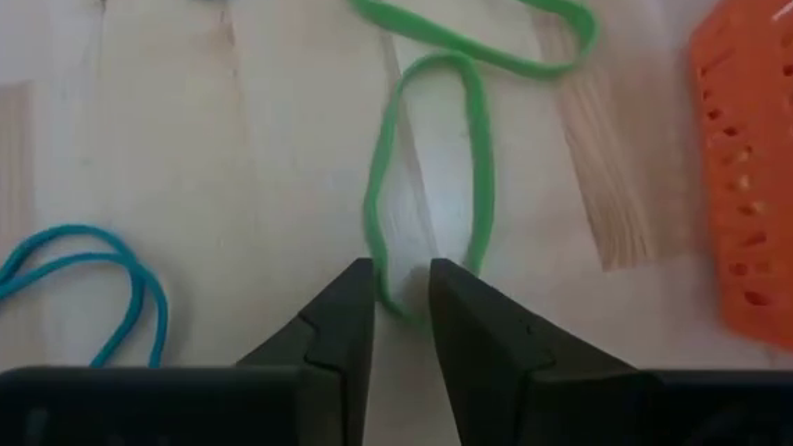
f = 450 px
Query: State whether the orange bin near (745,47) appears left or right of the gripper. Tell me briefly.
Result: The orange bin near (745,47) lies to the gripper's right.
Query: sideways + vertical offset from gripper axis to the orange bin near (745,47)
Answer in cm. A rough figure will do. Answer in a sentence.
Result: The gripper should go 8 cm to the right and 5 cm up.
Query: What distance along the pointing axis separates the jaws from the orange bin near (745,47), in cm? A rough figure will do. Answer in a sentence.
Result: Along where the gripper points, the separation between its tips and the orange bin near (745,47) is 2 cm.
